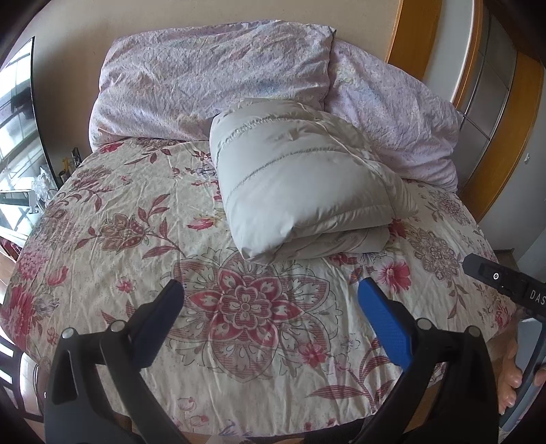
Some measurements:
Input: The surface at (309, 139) further away than the floral cream-and-red bedspread at (143, 280)? Yes or no?
Output: Yes.
Input: Which is more close to camera, the surface at (328, 74) or the surface at (266, 376)?
Output: The surface at (266, 376).
Input: Quick check: how far is the floral cream-and-red bedspread at (143, 280) from the surface at (266, 376), in inches?
Output: 6.7 in.
